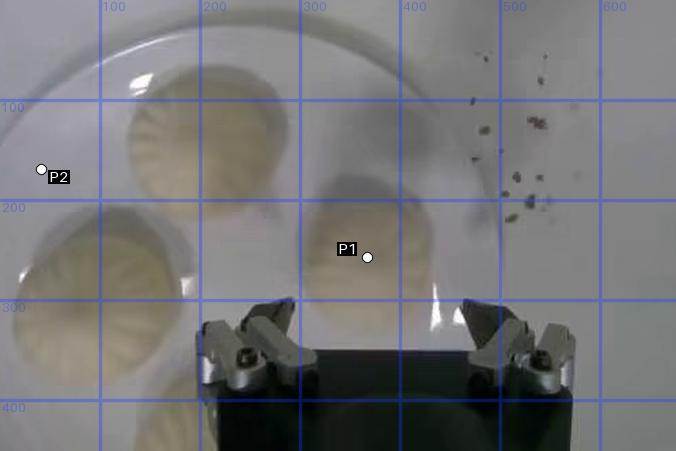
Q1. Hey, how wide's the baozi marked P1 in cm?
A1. 8.4

